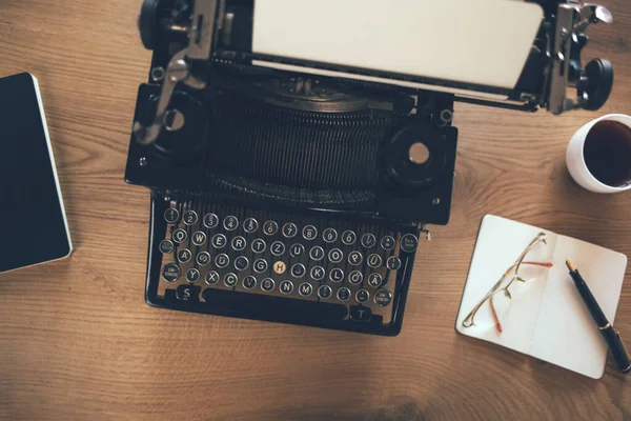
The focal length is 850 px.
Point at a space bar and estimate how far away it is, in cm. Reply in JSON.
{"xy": [271, 306], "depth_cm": 87.8}
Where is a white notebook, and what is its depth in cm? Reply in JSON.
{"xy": [546, 297], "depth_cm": 92.5}
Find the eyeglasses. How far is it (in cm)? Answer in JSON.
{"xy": [510, 285], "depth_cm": 92.6}
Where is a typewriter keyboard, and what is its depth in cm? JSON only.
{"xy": [280, 256], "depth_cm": 89.9}
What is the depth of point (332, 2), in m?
0.737
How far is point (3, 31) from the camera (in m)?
0.907
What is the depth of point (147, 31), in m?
0.759
